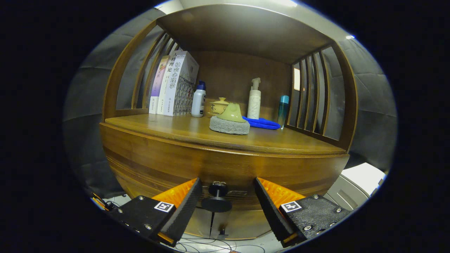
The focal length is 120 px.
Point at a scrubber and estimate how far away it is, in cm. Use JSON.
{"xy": [227, 123], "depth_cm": 19.8}
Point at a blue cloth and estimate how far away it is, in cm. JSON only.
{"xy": [261, 123], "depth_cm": 33.3}
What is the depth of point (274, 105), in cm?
47.5
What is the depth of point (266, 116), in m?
0.485
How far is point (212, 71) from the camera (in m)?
0.440
